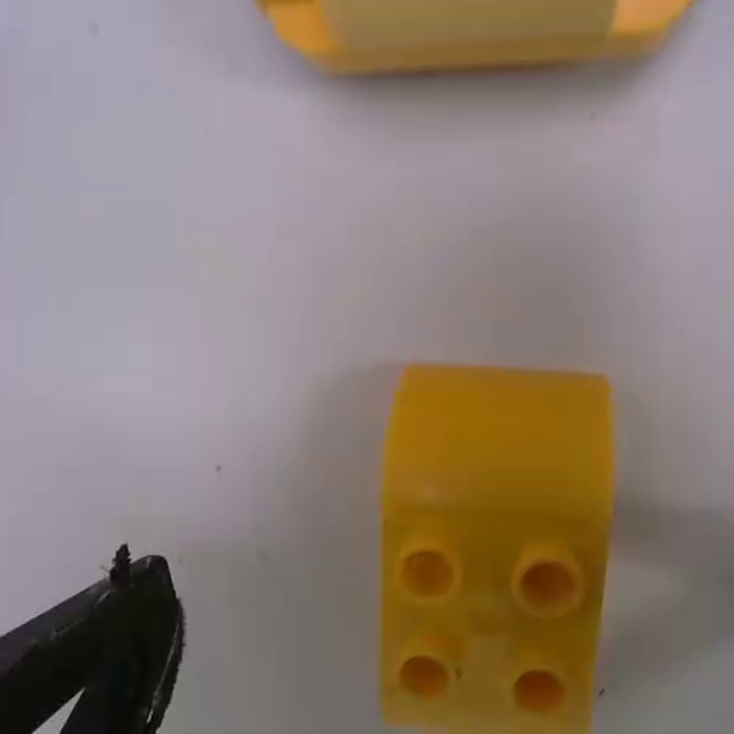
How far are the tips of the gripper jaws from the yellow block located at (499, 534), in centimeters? ~2.1 centimetres
